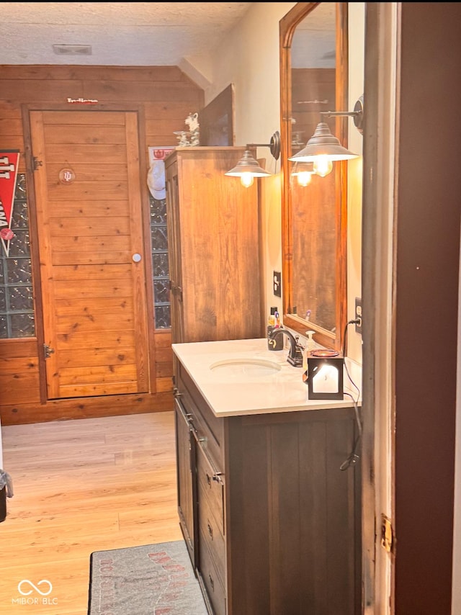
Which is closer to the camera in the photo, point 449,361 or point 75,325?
point 449,361

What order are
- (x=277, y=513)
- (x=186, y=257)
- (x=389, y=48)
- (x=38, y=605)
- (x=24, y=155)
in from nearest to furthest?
(x=389, y=48), (x=277, y=513), (x=38, y=605), (x=186, y=257), (x=24, y=155)

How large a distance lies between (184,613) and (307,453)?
0.90 metres

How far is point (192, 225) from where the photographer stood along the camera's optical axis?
3170 millimetres

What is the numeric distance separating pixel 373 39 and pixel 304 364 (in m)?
1.36

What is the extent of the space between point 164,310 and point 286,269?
6.93 feet

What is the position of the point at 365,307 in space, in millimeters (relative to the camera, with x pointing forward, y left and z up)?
(1022, -220, -1)

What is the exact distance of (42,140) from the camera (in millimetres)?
4438

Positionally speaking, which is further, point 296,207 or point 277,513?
point 296,207

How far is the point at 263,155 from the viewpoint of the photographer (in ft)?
10.1

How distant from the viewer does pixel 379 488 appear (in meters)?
1.04

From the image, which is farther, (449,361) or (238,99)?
(238,99)

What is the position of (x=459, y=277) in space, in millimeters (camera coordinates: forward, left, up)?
(1009, -368, 48)

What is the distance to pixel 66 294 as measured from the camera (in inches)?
181

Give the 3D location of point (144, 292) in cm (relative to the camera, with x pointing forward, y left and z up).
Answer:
(469, 64, 12)

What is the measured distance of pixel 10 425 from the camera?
458cm

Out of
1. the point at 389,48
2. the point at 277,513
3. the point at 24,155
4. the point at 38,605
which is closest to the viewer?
the point at 389,48

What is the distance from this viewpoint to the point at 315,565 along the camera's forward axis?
1885 mm

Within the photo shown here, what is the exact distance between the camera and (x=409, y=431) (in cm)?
100

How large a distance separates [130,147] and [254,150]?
67.1 inches

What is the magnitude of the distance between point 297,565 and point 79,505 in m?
1.68

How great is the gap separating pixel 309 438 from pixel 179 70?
3.43 m

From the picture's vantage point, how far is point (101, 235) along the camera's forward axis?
181 inches
